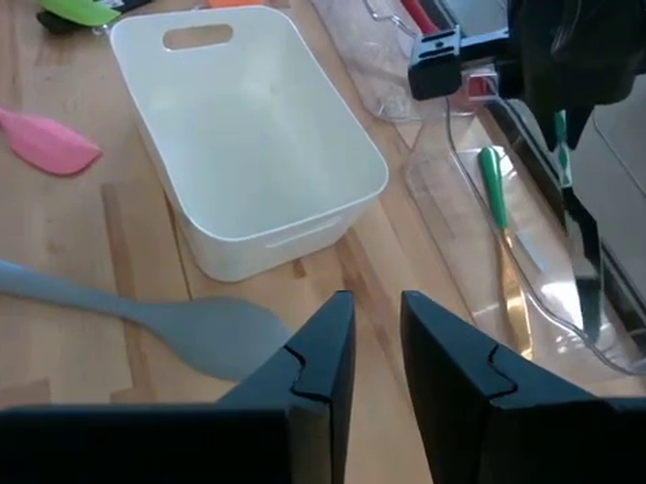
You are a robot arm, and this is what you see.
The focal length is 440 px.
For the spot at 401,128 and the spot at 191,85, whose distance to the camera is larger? spot at 401,128
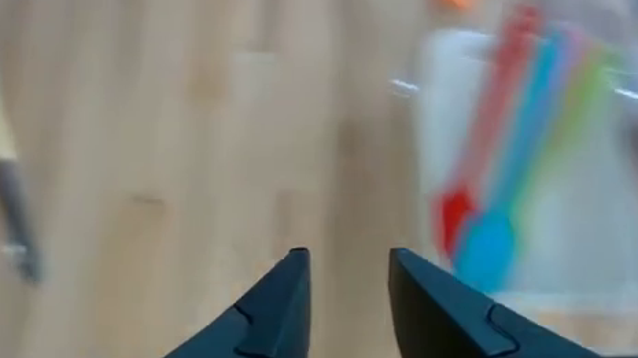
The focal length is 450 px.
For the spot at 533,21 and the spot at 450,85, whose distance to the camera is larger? spot at 450,85
